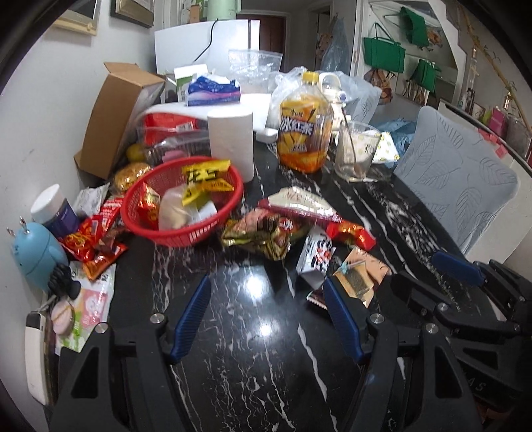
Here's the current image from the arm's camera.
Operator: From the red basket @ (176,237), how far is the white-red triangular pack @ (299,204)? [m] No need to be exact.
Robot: 0.15m
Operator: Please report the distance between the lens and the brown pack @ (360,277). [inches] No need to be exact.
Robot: 8in
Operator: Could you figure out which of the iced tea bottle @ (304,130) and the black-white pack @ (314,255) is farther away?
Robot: the iced tea bottle
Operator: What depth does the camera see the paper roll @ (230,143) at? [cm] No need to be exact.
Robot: 31cm
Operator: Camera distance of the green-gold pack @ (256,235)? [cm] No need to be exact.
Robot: 23cm
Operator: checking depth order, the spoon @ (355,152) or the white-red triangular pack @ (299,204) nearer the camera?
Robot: the white-red triangular pack
